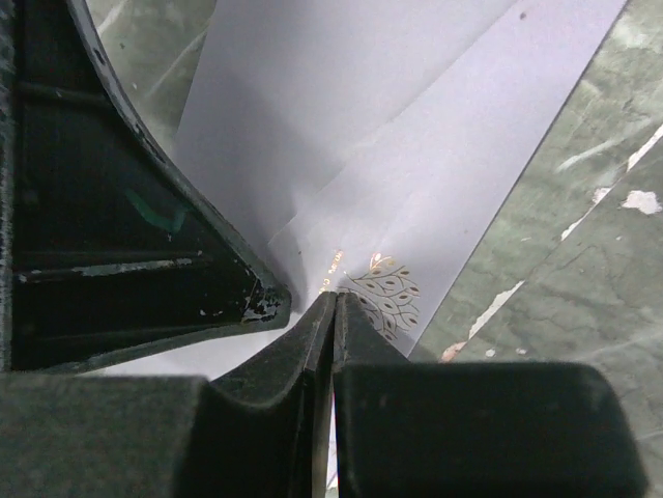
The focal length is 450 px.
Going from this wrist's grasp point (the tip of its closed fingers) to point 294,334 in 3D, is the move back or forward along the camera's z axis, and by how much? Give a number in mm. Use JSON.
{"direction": "back", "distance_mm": 44}

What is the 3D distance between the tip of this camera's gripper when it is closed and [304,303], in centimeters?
1.6

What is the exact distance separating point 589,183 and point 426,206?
0.046m

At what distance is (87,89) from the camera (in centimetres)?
10.0

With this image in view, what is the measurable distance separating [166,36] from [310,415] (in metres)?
0.144

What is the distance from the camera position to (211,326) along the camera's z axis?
0.137 meters

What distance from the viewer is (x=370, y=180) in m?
0.142

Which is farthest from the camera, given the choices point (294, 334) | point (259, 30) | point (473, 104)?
point (259, 30)

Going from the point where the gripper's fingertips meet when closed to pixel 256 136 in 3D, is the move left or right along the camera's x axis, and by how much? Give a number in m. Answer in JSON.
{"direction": "left", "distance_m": 0.028}

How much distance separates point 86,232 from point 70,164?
0.054 feet

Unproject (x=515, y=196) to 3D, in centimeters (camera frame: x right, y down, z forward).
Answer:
(5.3, -1.5, 12.6)

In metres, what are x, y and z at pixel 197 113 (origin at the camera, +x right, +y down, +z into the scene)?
(-0.047, -0.048, 0.161)

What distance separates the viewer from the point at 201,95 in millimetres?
159

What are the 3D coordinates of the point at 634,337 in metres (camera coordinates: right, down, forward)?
(0.086, 0.025, 0.122)

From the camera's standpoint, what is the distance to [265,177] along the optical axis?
15.6 centimetres

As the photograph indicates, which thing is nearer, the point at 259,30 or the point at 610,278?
the point at 610,278

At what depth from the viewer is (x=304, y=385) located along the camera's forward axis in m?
0.076

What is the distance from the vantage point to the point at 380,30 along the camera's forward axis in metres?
0.130

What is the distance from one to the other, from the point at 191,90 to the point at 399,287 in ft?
0.327

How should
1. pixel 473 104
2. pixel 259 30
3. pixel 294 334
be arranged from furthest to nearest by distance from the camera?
pixel 259 30 → pixel 473 104 → pixel 294 334

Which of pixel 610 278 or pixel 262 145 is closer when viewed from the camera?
pixel 610 278

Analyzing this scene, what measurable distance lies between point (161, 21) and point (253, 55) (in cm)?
3.9

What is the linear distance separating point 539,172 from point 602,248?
0.027m

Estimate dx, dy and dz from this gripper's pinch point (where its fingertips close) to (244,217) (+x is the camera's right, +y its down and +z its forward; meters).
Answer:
(-0.033, -0.029, 0.013)

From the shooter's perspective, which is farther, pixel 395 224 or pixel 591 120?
pixel 395 224

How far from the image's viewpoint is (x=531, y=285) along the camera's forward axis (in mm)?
130

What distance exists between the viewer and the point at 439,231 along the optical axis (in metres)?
0.137
